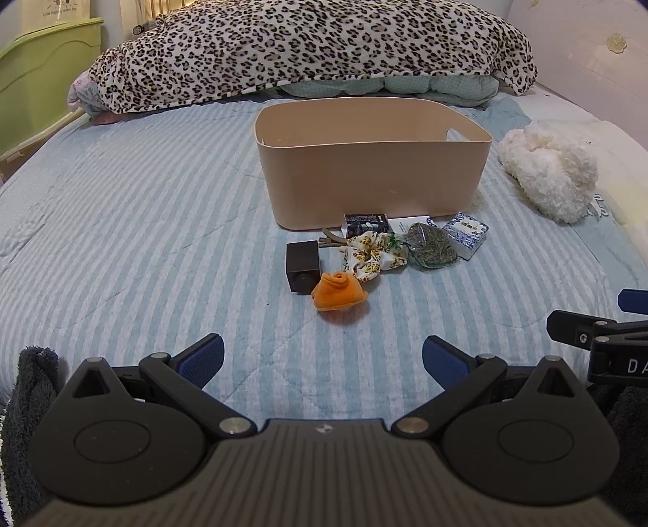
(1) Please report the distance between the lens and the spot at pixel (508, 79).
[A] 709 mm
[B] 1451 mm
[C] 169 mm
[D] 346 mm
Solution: A
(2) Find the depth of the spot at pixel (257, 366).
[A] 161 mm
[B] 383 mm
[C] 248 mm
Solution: C
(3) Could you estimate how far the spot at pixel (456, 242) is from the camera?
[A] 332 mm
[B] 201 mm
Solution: A
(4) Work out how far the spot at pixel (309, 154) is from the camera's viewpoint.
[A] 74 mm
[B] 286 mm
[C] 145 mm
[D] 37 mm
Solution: B
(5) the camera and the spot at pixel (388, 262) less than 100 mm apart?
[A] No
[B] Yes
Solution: A
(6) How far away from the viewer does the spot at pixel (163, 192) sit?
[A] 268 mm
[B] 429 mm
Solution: B
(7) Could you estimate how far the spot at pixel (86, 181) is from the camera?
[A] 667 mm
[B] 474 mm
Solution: B
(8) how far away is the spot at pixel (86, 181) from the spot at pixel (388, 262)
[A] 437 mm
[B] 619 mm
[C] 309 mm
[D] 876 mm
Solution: B
